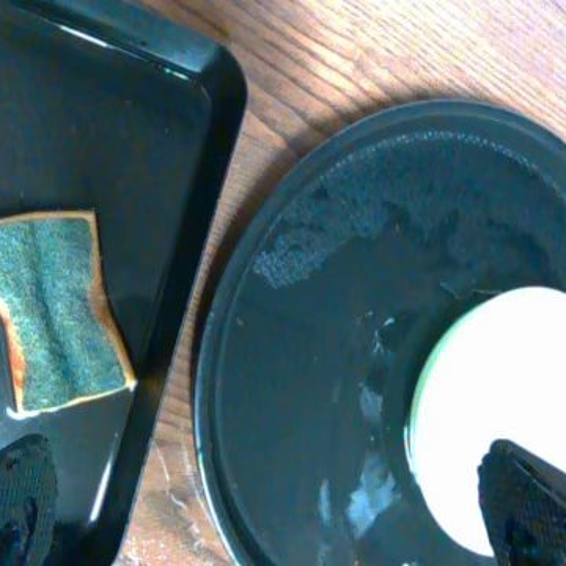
Prompt: Which side of the image, right or left, is nearer to the round tray located at 390,206?
Response: right

Prompt: Going by the picture, should the sponge be shifted left or right to make it more off-centre?
Response: left

